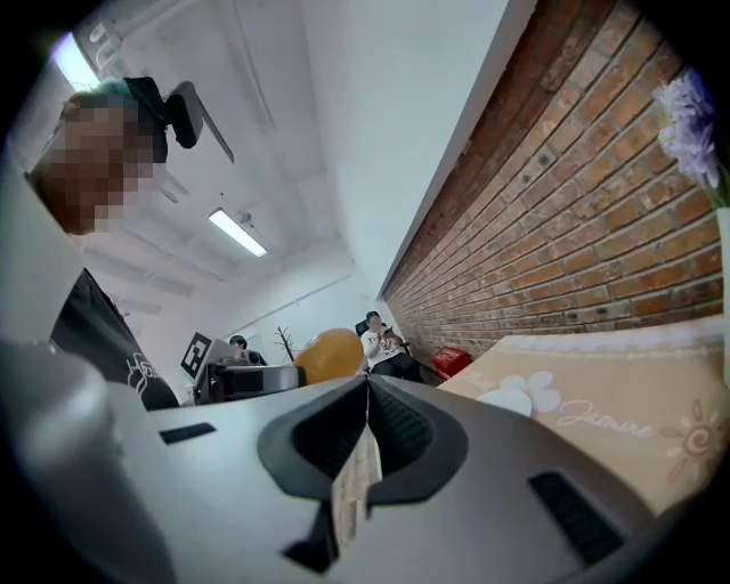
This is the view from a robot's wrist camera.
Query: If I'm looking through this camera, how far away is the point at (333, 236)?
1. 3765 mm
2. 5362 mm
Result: 1.
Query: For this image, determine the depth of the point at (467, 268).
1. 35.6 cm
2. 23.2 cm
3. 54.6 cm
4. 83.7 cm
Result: 4.
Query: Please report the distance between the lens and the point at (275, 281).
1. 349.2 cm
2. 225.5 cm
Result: 1.
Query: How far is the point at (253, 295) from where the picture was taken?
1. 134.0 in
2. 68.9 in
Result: 1.
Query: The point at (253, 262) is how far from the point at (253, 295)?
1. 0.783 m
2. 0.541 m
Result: 1.
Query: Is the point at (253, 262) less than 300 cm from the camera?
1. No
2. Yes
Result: 1.
